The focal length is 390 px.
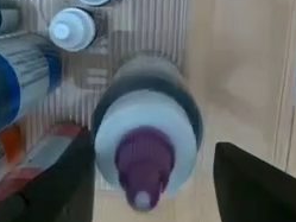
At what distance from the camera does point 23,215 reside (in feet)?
0.212

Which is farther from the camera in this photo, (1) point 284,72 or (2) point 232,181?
(1) point 284,72

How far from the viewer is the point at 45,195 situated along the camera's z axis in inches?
2.86

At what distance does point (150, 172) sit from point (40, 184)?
1.00 inches

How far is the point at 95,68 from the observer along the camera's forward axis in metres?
0.191

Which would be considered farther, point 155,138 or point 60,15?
point 60,15

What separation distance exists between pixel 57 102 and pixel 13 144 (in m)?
0.030

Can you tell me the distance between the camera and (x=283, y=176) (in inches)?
3.42

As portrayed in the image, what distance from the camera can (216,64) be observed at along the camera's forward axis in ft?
0.617

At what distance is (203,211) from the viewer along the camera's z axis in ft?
0.684

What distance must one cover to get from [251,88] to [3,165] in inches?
4.87

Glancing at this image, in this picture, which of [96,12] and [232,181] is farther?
[96,12]

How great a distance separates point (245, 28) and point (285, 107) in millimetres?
43

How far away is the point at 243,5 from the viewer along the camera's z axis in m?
0.180

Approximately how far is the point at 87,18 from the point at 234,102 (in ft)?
0.279

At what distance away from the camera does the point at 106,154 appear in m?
0.100

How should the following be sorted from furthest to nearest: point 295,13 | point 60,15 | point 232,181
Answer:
point 295,13, point 60,15, point 232,181

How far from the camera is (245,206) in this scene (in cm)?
8.8

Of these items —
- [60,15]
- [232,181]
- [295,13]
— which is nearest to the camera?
[232,181]

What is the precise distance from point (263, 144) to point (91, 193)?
0.124 meters

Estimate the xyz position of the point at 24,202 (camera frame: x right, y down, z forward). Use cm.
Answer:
(-2.3, 1.7, 6.9)

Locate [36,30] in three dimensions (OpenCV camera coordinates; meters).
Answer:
(-0.056, -0.040, 0.188)

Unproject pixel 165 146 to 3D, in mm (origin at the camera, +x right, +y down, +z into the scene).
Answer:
(4, 9, 96)
